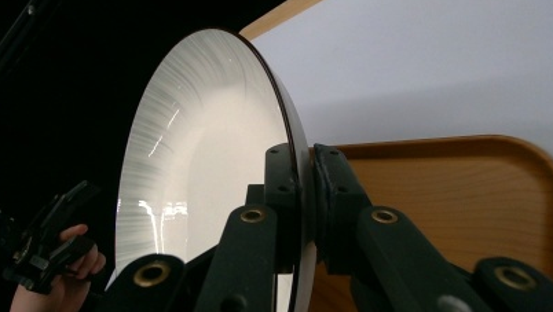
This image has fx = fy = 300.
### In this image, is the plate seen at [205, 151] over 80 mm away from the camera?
yes

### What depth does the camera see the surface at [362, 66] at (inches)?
approximately 11.3 in

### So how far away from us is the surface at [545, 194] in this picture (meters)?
approximately 0.140 m

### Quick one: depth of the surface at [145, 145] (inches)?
approximately 7.9 in

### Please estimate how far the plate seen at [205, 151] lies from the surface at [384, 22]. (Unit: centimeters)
approximately 22.4 cm

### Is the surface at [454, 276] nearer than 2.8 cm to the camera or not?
no

